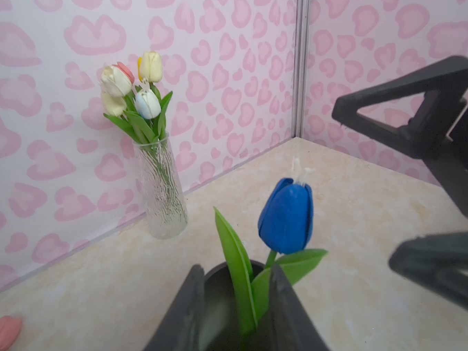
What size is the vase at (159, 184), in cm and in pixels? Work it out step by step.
Physical size ≈ 19.5 cm
Edge pixels: (151, 143), (171, 237)
Size in pixels = √((171 − 151)² + (237 − 143)²) = 96 px
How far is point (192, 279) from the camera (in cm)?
8.3
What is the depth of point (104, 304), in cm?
37.2
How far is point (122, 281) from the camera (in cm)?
40.6
